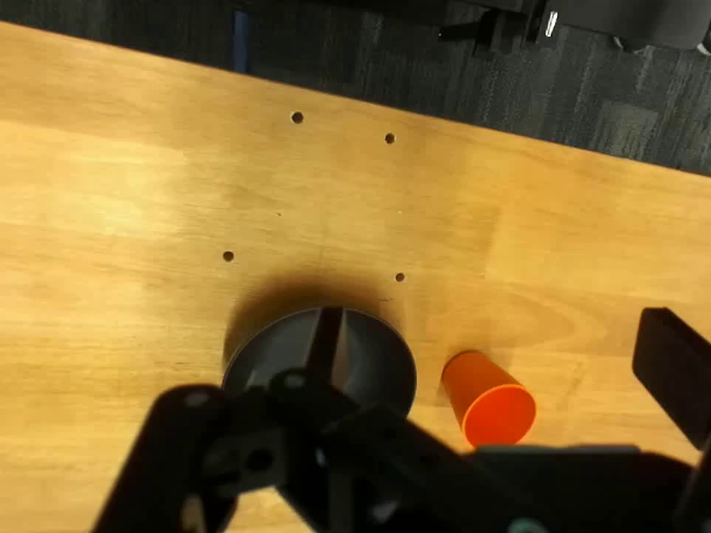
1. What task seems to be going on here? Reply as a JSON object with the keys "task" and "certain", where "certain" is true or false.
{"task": "handling objects on a tabletop with a gripper", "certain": false}
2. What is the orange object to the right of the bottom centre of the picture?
It is an orange cup lying on the table.
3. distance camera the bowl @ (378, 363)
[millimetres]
532 mm
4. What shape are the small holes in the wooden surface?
Small and round.
